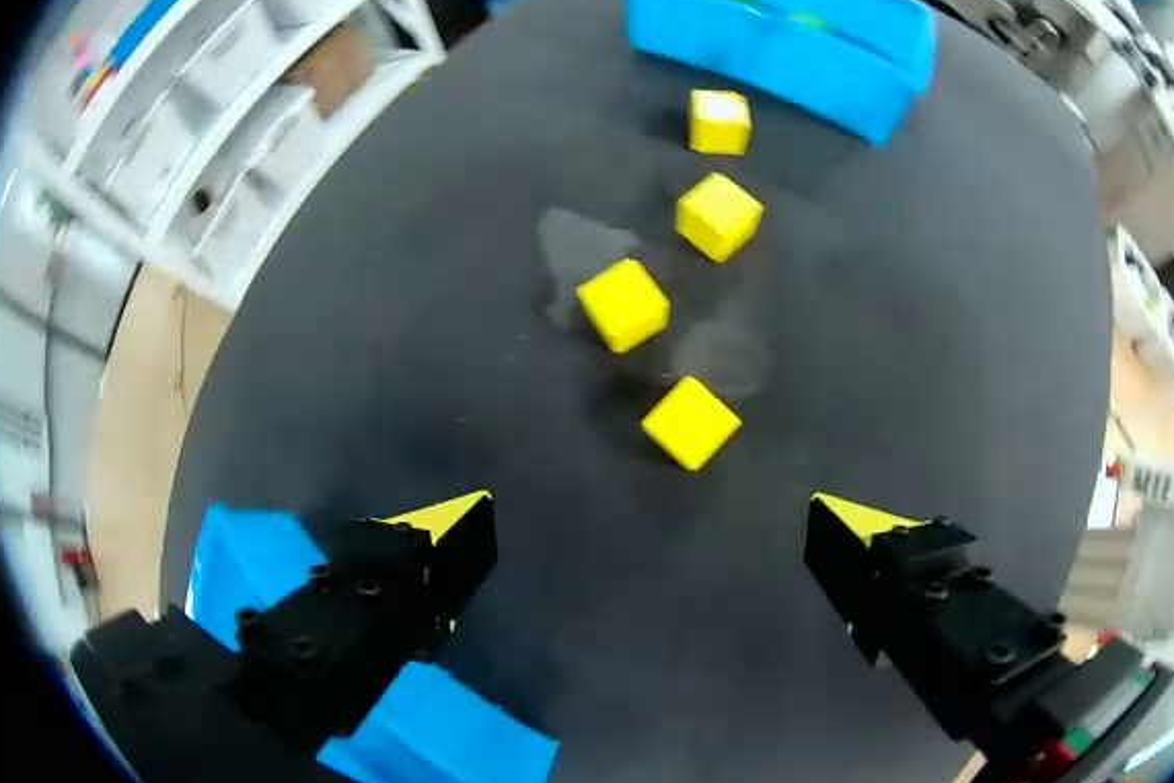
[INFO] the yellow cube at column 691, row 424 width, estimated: 3 cm
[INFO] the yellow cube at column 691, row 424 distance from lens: 19 cm
